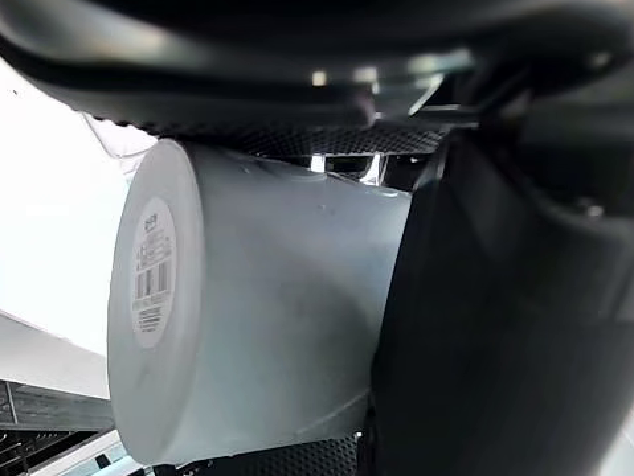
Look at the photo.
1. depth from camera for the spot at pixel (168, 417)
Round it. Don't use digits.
six centimetres
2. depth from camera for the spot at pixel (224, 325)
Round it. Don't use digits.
six centimetres
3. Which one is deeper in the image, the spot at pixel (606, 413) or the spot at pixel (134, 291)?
the spot at pixel (134, 291)
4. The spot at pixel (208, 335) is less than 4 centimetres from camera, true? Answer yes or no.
no
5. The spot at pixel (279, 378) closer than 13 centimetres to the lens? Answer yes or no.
yes
